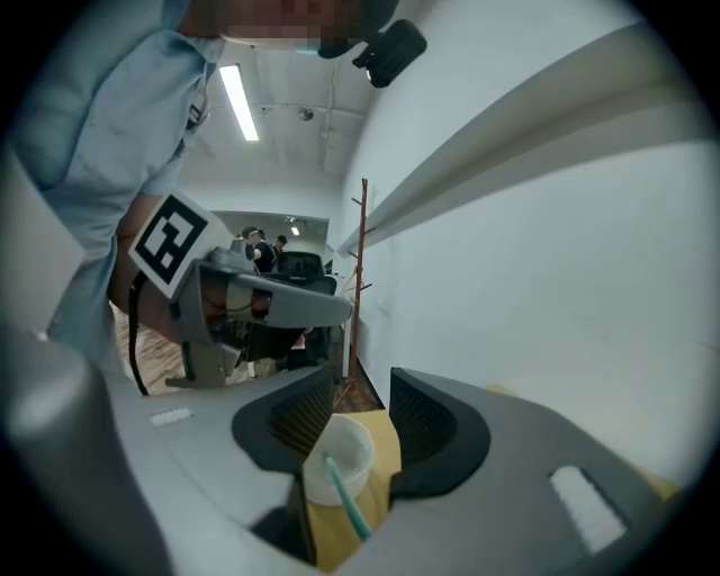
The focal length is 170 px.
Relative to the camera, pixel (x=264, y=147) sits at a depth of 105 inches.
The camera sees pixel (x=323, y=349) at a depth of 48 inches.
Depth-wise, pixel (x=357, y=327) exceeds pixel (x=448, y=244) by 20 inches.
Pixel (x=323, y=349) and pixel (x=389, y=270) are 30 inches apart.
